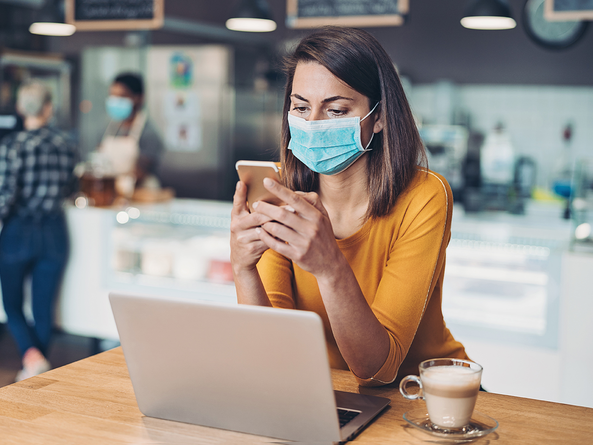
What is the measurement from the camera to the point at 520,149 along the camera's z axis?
517 centimetres

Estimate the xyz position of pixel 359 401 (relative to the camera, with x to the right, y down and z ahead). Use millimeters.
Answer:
(112, 318, 1124)

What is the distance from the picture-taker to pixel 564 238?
2694 mm

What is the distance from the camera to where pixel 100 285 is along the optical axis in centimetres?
368

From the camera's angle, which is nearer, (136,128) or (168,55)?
(136,128)

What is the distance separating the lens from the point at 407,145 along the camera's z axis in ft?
4.67

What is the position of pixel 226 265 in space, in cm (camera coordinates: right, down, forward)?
(-38, 23, 340)

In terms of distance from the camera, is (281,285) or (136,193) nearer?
(281,285)

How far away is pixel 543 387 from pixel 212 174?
3664 millimetres

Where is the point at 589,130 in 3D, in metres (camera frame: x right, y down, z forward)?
(2.28, -0.72, 4.96)

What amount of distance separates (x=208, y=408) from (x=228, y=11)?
5.04 metres

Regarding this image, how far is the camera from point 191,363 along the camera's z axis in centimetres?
96

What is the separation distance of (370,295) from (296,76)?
517 millimetres

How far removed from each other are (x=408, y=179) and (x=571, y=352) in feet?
4.99

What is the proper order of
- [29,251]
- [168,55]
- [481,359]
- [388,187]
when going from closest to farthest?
[388,187] → [481,359] → [29,251] → [168,55]

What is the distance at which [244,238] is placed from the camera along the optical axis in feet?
3.74

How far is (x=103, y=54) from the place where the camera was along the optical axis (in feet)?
18.3

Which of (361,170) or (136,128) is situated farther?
(136,128)

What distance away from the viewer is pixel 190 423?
1021mm

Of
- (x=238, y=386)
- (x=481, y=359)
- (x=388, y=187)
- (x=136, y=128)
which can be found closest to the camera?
(x=238, y=386)

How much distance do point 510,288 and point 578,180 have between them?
21.0 inches

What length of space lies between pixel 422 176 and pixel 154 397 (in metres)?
0.75

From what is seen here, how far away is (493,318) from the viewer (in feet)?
9.11
